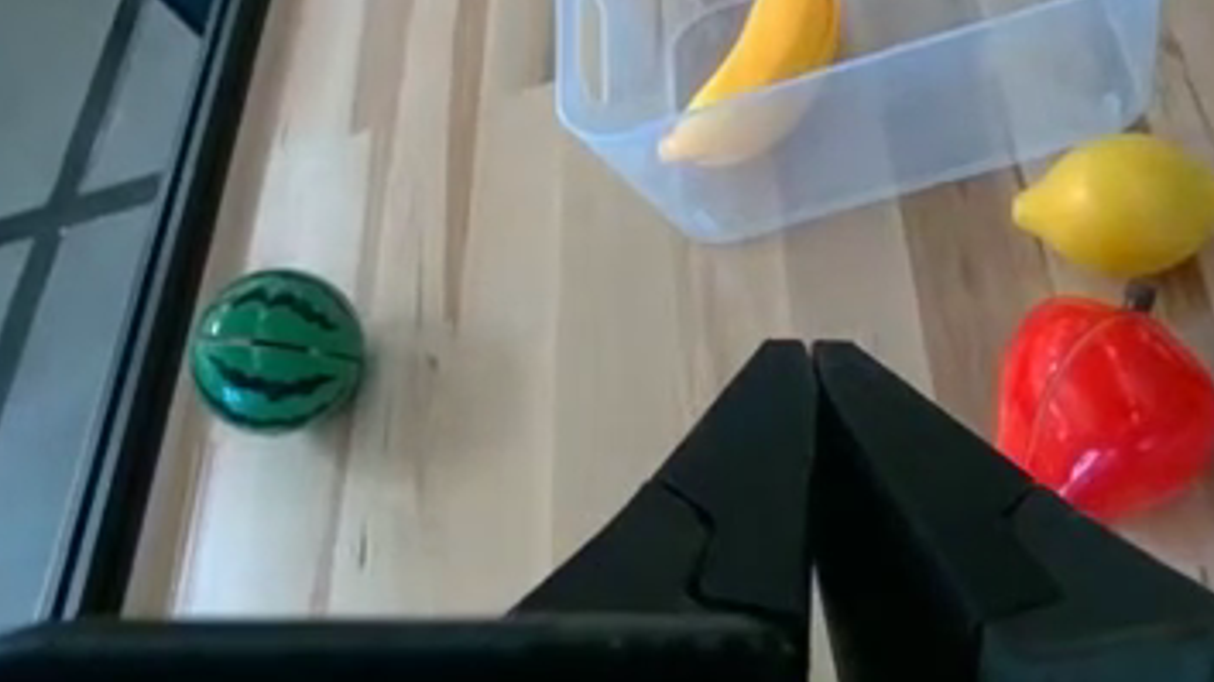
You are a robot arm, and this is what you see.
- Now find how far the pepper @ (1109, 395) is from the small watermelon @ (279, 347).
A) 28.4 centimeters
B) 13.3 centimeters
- A
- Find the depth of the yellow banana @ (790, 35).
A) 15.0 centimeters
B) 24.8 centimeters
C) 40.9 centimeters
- C
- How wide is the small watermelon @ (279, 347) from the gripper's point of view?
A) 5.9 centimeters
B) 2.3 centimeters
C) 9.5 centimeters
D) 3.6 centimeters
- A
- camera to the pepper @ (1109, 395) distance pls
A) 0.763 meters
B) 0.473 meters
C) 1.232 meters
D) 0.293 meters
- D
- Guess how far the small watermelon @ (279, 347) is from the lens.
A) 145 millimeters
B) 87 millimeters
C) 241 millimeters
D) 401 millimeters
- D
